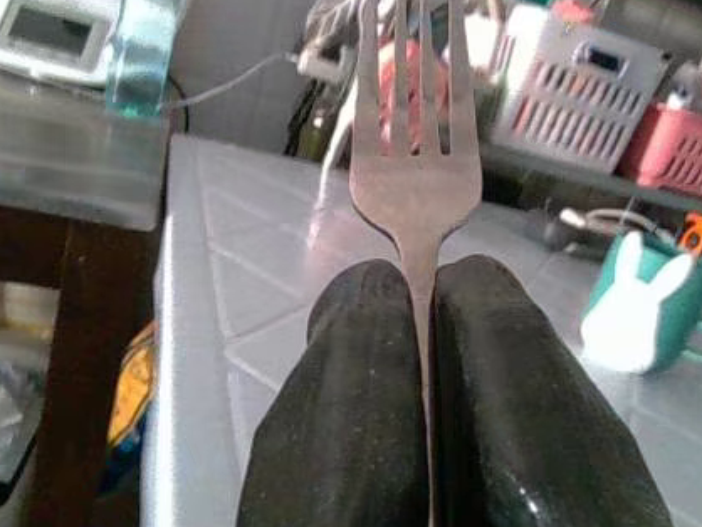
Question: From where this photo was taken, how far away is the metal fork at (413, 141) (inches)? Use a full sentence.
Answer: The estimated depth of the metal fork at (413, 141) from the camera is 5.1 inches.

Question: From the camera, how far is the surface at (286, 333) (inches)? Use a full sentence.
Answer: From where the picture was taken, the surface at (286, 333) is about 16.4 inches away.

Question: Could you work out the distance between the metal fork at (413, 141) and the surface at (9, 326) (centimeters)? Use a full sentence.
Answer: A straight line from the metal fork at (413, 141) to the surface at (9, 326) would be 114.2 centimeters long.

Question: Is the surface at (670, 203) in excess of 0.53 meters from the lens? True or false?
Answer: true

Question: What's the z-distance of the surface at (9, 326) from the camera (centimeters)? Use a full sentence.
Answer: The depth of the surface at (9, 326) is 110.9 centimeters.

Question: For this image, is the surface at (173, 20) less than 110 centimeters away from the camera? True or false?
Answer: true

